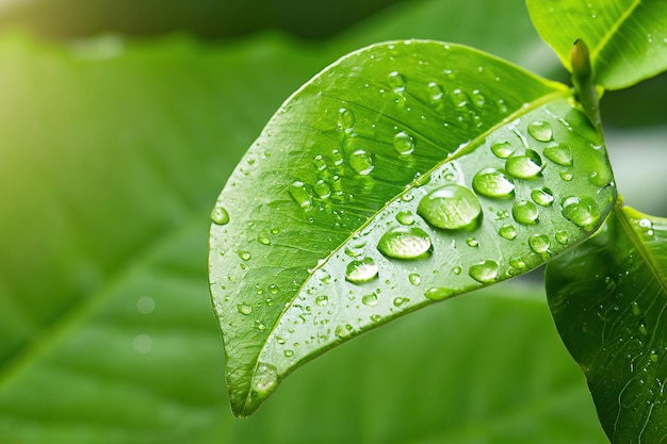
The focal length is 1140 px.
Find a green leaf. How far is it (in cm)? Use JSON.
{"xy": [394, 200], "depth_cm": 13.9}
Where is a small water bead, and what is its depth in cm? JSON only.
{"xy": [451, 208], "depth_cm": 13.5}
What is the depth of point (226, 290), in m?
0.129
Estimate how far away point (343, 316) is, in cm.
12.6
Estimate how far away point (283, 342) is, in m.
0.126
